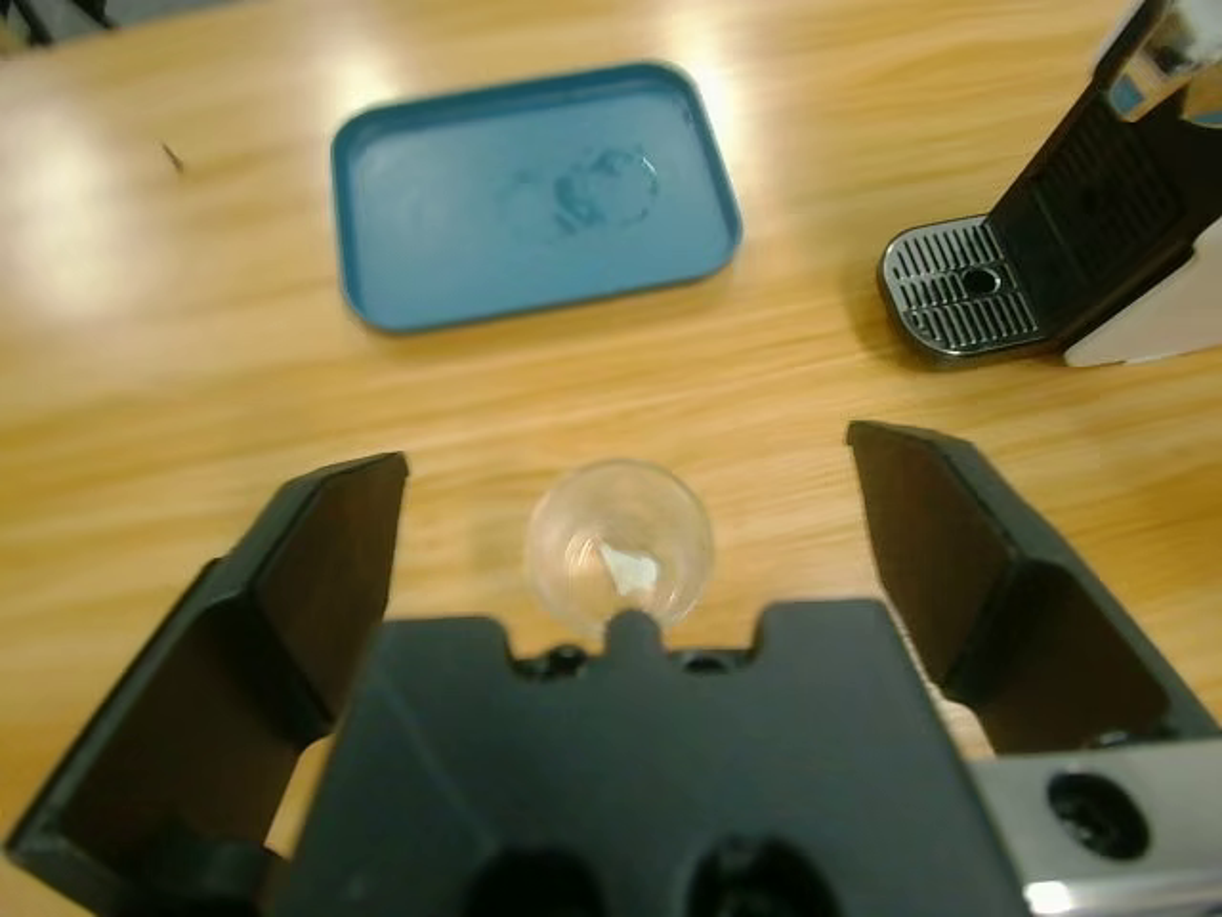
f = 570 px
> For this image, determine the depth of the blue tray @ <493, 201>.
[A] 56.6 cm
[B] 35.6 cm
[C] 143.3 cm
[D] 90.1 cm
[B]
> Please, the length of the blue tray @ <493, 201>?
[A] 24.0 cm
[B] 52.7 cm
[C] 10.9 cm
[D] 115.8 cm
[A]
